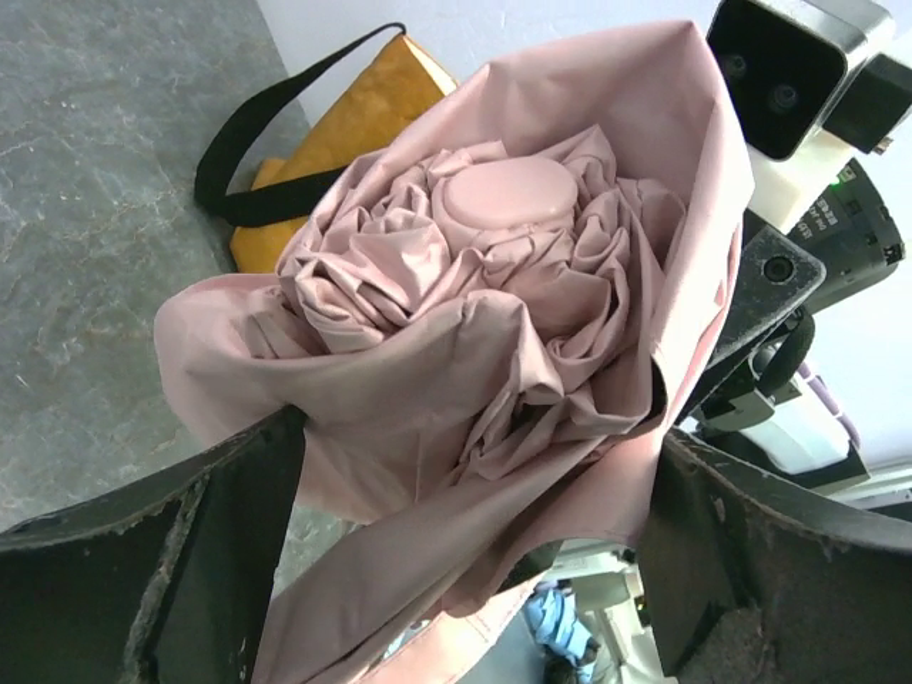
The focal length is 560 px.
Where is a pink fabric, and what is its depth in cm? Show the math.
Position in the image: (466, 366)
Edges: (377, 152), (566, 538)
Size in the image = sqrt((566 - 377)**2 + (538 - 152)**2) = 430 px
Physical size ~ 7.8 cm
Depth = focal length * physical size / size in the image = 560 * 7.8 / 430 = 10.2 cm
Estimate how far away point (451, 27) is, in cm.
73.8
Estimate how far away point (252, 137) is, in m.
0.524
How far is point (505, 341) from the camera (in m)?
0.094
